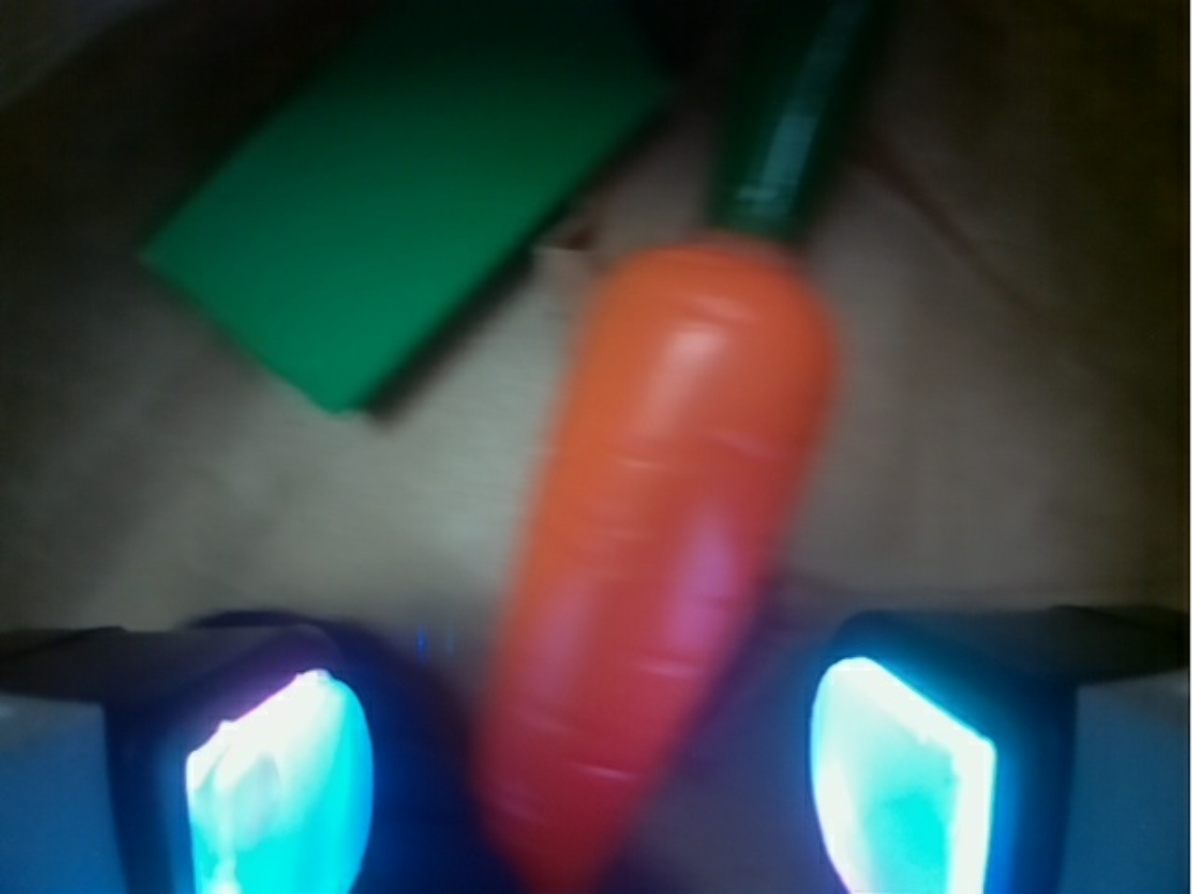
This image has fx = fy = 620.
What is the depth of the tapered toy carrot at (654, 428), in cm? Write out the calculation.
Physical size ~ 2.8 cm
Edge pixels: (563, 398), (803, 478)
Size in pixels = sqrt((803 - 563)**2 + (478 - 398)**2) = 253 px
Depth = focal length * physical size / size in pixels = 620 * 2.8 / 253 = 6.9 cm
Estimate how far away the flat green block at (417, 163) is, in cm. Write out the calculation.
Physical size ~ 3.1 cm
Edge pixels: (322, 73), (515, 256)
Size in pixels = sqrt((515 - 322)**2 + (256 - 73)**2) = 266 px
Depth = focal length * physical size / size in pixels = 620 * 3.1 / 266 = 7.2 cm
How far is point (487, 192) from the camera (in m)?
0.075
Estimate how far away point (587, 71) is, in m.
0.074
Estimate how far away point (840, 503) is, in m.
0.082
